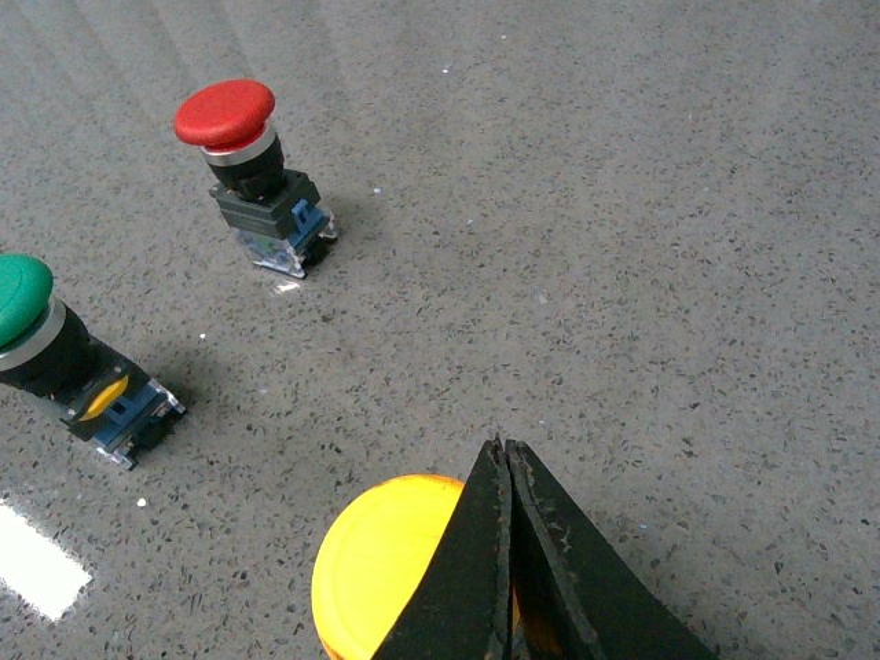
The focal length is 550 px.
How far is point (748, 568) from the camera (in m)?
0.146
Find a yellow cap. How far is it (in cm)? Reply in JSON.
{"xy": [380, 543], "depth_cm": 9.2}
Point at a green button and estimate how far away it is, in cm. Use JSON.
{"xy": [25, 278], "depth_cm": 14.9}
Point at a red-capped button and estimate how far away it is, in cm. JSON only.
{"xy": [224, 116], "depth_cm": 19.1}
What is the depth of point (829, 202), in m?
0.213
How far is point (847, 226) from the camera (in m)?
0.206
